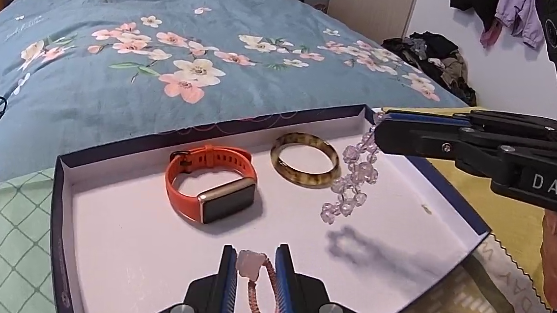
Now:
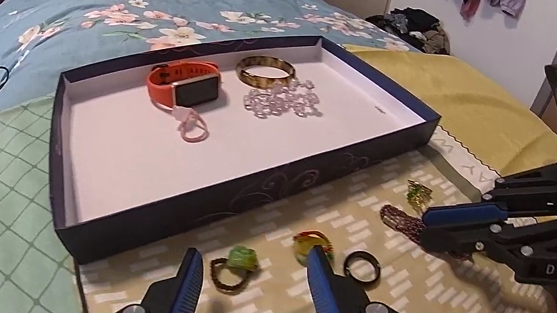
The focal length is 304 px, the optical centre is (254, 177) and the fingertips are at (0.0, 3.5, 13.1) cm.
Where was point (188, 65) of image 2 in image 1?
[215, 152]
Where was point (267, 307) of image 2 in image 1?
out of view
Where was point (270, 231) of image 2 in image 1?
out of view
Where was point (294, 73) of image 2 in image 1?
[338, 162]
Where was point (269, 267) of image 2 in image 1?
out of view
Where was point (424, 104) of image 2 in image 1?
[476, 214]
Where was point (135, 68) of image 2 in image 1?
[150, 151]
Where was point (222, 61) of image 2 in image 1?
[254, 142]
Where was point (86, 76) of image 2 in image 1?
[90, 160]
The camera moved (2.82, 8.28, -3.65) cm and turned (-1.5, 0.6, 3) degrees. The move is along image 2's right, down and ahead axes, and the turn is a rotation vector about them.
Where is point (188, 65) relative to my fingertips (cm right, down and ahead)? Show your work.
Same point in image 1: (215, 152)
Lens distortion: too large to triangulate
Estimated depth ~ 27.1 cm
Right of the camera ~ -6.2 cm
Down from the camera ~ -10.7 cm
From the fingertips = (right, down, depth) - fingertips = (-6.2, -10.7, 27.1) - (0.0, 3.5, 13.1) = (-6.2, -14.2, 14.0) cm
If I closed now, would that point be between the fingertips? no
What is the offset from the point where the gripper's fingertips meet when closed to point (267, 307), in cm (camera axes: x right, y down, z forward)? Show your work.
Same point in image 1: out of view, so can't triangulate
Estimated depth ~ 13.6 cm
Right of the camera ~ 0.7 cm
Down from the camera ~ 6.2 cm
From the fingertips = (right, down, depth) - fingertips = (0.7, 6.2, 13.6) - (0.0, 3.5, 13.1) = (0.7, 2.7, 0.5) cm
If I closed now, would that point be between the fingertips? no
